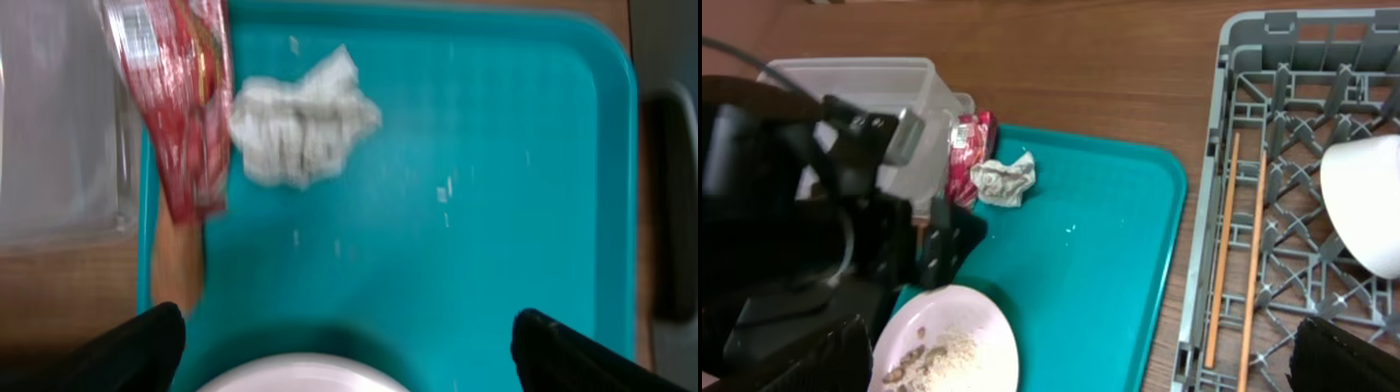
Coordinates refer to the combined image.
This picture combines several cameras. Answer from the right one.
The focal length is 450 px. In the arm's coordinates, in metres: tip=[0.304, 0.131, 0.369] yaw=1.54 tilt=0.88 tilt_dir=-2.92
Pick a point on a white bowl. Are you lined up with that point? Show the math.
White bowl: at (1392, 206)
Going straight down, the gripper lands at: (1184, 364)
Offset right in the image ≈ 0.162 m
Offset up in the image ≈ 0.107 m
Image right, in the arm's axes = (cos(yaw), sin(yaw)) = (cos(1.54), sin(1.54)) = (0.031, 1.000)
Image up, in the arm's axes = (-sin(yaw), cos(yaw)) = (-1.000, 0.031)
Move = offset right · image right + offset up · image up = 0.162 · (0.031, 1.000) + 0.107 · (-1.000, 0.031) = (-0.102, 0.165) m
Target = tip + move = (0.304, 0.131) + (-0.102, 0.165) = (0.202, 0.296) m
Distance to move = √((-0.102)² + 0.165²) = 0.194 m
Lined up (within 0.02 m)? 0.194 ≥ 0.02, so no
